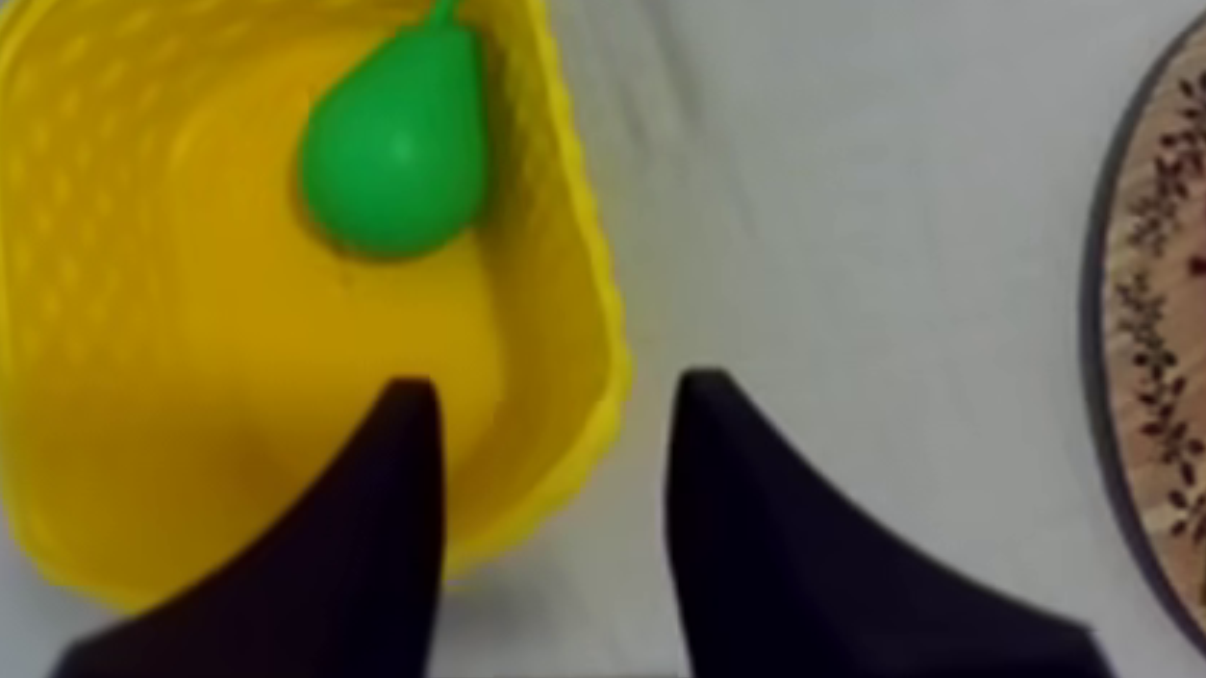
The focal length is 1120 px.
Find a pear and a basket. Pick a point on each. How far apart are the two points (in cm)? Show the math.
Pear: pixel (396, 148), depth ≈ 35.4 cm
Basket: pixel (76, 67), depth ≈ 36.1 cm
Gap across the image ≈ 11.9 cm
Depth gap = 36.1 - 35.4 = 0.7 cm
Straight-line distance = sqrt(gap across the image^2 + depth gap^2) = sqrt(11.9^2 + 0.7^2) = 11.9 cm
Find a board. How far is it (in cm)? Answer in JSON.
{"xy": [1175, 212], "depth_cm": 36.5}
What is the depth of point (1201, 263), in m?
0.360
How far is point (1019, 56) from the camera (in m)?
0.401
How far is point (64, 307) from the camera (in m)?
0.351
